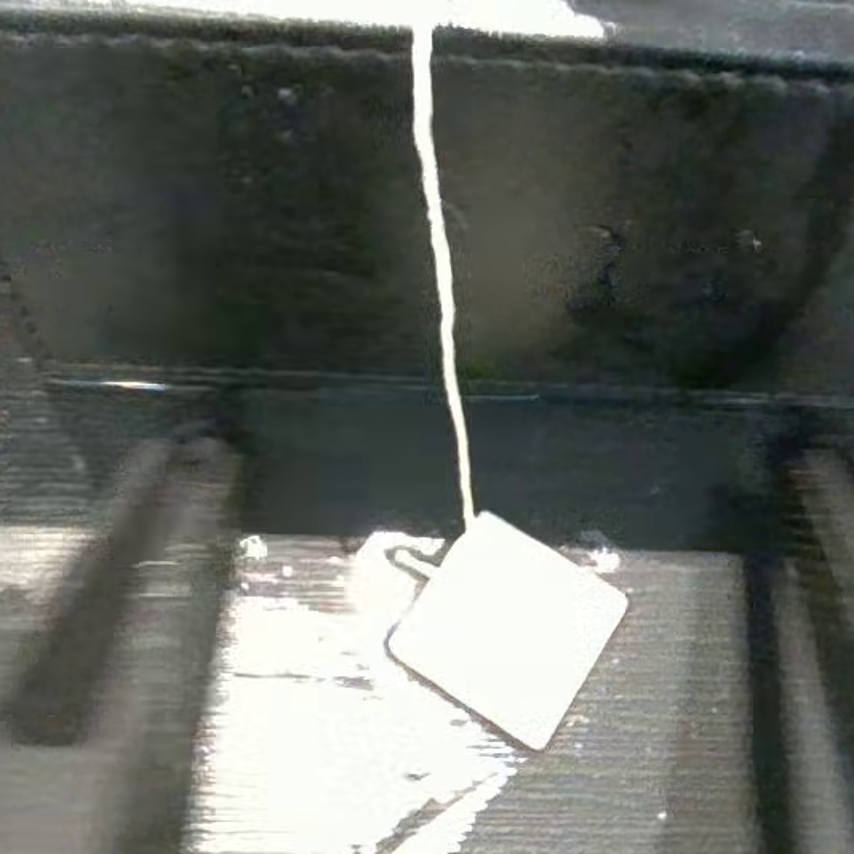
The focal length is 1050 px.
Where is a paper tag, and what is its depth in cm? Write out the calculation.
Position in the image: (502, 635)
Edges: (432, 578), (586, 676)
Span in pixels = sqrt((586 - 432)^2 + (676 - 578)^2) = 183 px
True span ≈ 2.1 cm
Distance = focal length * true span / span in pixels = 1050 * 2.1 / 183 = 12.0 cm
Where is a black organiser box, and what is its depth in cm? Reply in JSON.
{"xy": [808, 192], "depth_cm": 9.4}
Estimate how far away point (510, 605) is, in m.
0.12
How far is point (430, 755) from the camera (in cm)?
11.6
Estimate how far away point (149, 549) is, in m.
0.12
